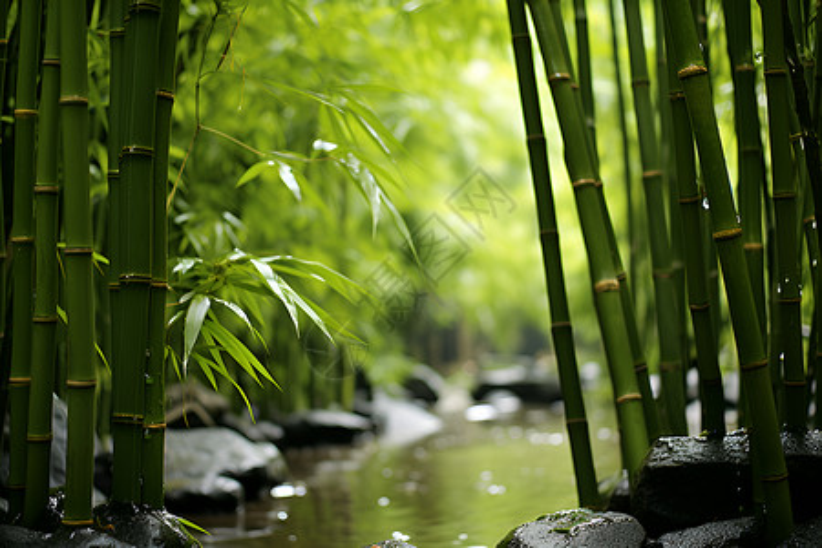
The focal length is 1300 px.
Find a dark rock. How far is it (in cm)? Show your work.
Pixel: (218, 468)
Edge pixels: (167, 470), (285, 466)
Size in the image = sqrt((285 - 167)^2 + (470 - 466)^2) = 118 px
Actual size: about 44.0 cm
Depth = focal length * actual size / size in the image = 1300 * 44.0 / 118 = 484.7 cm
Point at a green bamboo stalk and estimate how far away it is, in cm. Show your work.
Pixel: (695, 265)
Edge pixels: (669, 64), (716, 433)
Size in the image = sqrt((716 - 669)^2 + (433 - 64)^2) = 372 px
Actual size: about 80.2 cm
Depth = focal length * actual size / size in the image = 1300 * 80.2 / 372 = 280.3 cm
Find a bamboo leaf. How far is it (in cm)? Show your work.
Pixel: (194, 324)
Edge pixels: (183, 366), (203, 295)
Size in the image = sqrt((203 - 183)^2 + (366 - 295)^2) = 74 px
Actual size: about 15.1 cm
Depth = focal length * actual size / size in the image = 1300 * 15.1 / 74 = 265.3 cm
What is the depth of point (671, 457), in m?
2.795
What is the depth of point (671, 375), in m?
3.148
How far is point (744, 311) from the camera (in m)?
2.572
